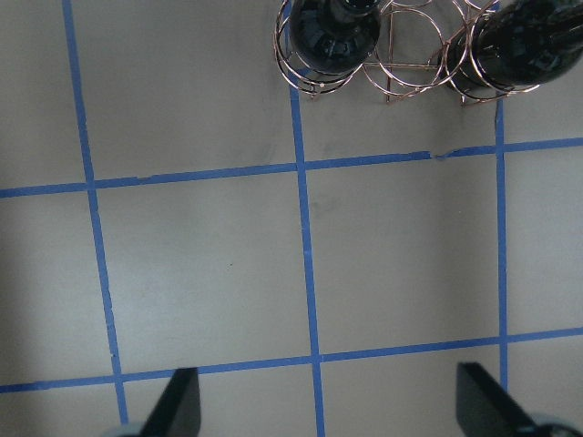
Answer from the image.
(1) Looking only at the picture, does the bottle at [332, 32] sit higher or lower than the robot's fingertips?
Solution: higher
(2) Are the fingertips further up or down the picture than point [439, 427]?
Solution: up
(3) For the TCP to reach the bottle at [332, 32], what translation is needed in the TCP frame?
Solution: right: 0.6 inches, up: 7.0 inches and forward: 6.2 inches
